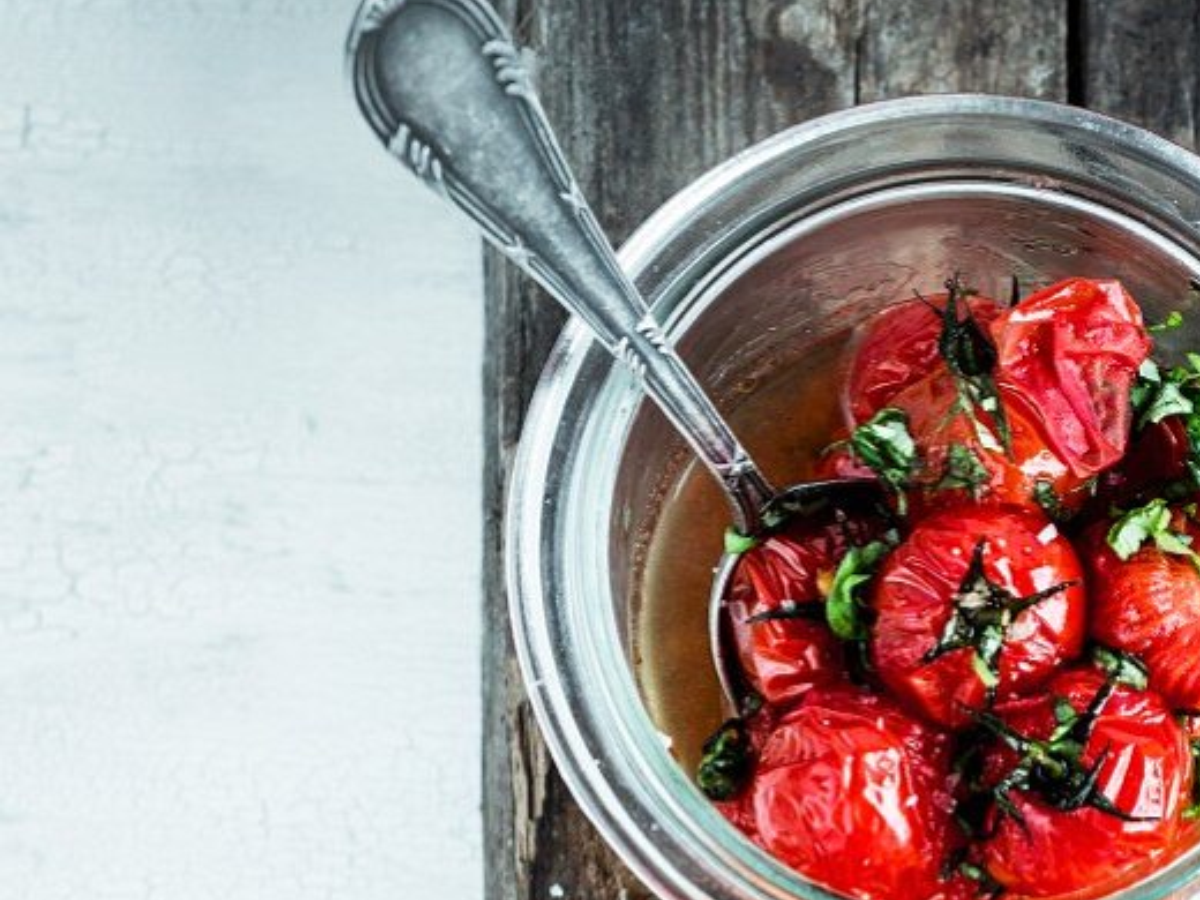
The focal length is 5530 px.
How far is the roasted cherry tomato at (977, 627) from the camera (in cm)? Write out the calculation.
Edges: (956, 496), (956, 730)
True span ≈ 2.5 cm
Span in pixels = 730 - 496 = 234 px
Distance from the camera = focal length · true span / span in pixels = 5530 · 2.5 / 234 = 59.1 cm
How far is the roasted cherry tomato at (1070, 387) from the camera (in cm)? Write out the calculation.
Edges: (1068, 278), (1067, 496)
True span ≈ 2.4 cm
Span in pixels = √((1068 - 1067)² + (496 - 278)²) = 218 px
Distance from the camera = focal length · true span / span in pixels = 5530 · 2.4 / 218 = 60.9 cm
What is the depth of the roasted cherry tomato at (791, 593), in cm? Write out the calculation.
Edges: (818, 486), (754, 706)
True span ≈ 2.5 cm
Span in pixels = √((818 - 754)² + (706 - 486)²) = 229 px
Distance from the camera = focal length · true span / span in pixels = 5530 · 2.5 / 229 = 60.4 cm
